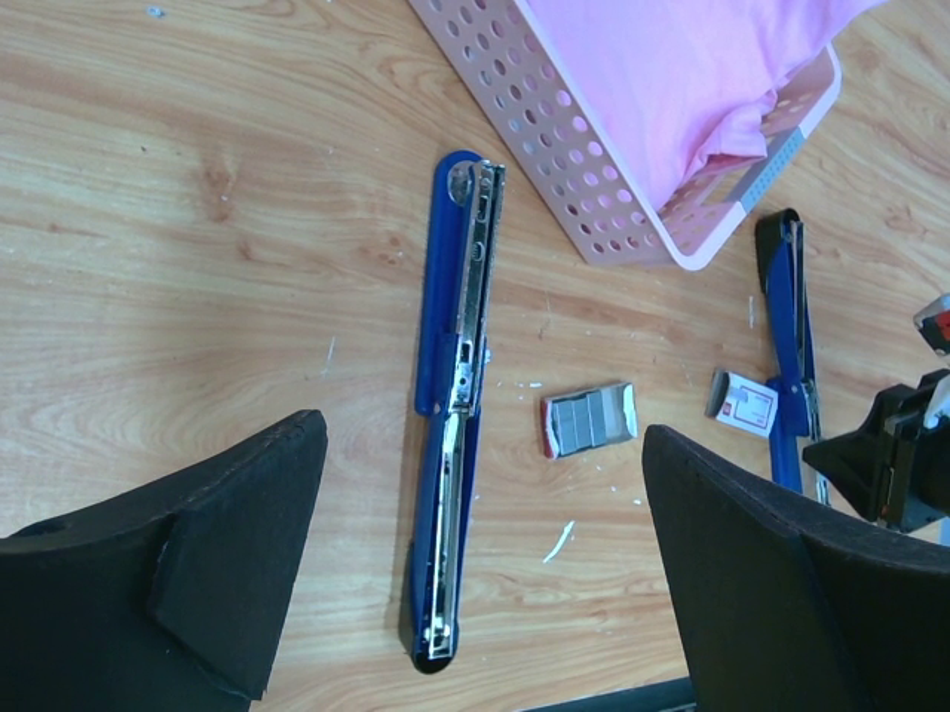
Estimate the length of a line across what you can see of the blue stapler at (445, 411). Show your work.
Physical size ≈ 3.6 cm
Edges: (416, 409), (480, 415)
Apparent size = sqrt((480 - 416)^2 + (415 - 409)^2) = 64 px
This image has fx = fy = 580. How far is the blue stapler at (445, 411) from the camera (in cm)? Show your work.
Distance = focal length * physical size / apparent size = 580 * 3.6 / 64 = 32.6 cm
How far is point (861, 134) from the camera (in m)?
0.55
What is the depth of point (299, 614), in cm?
30.1
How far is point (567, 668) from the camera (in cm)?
39.2
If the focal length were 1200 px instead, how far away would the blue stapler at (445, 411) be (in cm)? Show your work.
Distance = focal length * physical size / apparent size = 1200 * 3.6 / 64 = 67.5 cm
